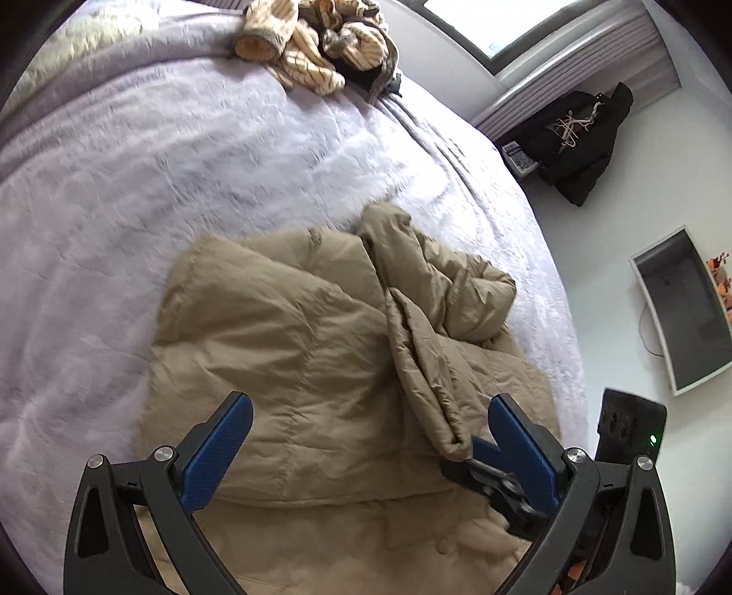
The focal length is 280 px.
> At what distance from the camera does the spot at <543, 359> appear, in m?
0.520
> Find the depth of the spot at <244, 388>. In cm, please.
15.9
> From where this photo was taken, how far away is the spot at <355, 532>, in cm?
17.4
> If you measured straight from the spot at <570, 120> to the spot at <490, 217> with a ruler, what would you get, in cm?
146.2
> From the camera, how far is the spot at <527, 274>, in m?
0.665
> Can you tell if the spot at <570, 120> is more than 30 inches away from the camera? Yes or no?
yes
